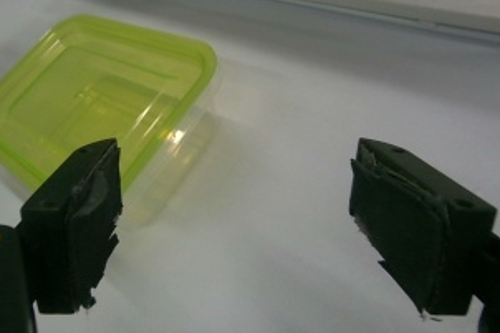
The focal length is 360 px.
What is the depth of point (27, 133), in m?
0.209
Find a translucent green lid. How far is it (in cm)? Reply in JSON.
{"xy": [110, 78], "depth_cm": 21.3}
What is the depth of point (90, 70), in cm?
22.3
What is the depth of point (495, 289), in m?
0.065
